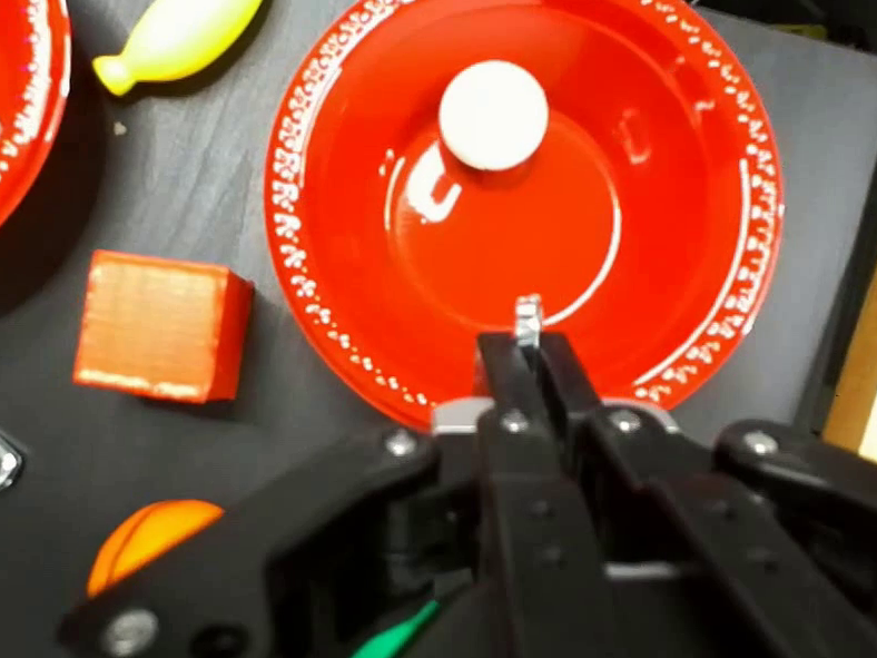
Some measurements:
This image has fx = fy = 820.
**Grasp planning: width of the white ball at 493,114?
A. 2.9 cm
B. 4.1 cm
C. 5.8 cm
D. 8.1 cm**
B.

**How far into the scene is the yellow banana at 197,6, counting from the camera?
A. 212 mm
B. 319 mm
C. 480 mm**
B.

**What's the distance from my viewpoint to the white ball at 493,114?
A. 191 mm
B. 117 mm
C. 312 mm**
C.

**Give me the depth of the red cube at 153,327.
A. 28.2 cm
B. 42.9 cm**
A.

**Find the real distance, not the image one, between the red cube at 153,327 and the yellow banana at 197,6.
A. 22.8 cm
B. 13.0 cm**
B.

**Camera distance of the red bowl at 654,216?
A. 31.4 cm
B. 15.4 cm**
A.

